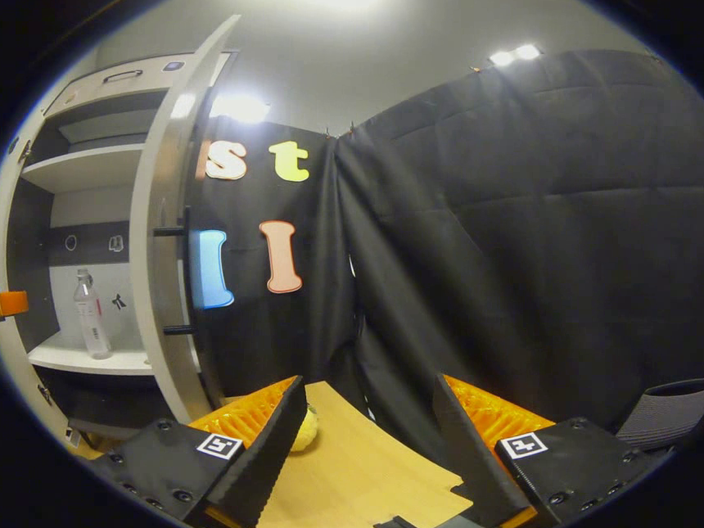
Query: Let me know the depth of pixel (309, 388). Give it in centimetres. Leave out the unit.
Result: 82.8
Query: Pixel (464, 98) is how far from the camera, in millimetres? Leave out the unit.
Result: 654
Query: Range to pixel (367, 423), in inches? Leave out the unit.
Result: 24.1
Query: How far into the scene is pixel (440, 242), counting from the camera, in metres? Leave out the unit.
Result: 0.752
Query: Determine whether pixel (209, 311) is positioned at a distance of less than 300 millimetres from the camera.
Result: No.
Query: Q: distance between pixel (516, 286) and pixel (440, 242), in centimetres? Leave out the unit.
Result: 27.3
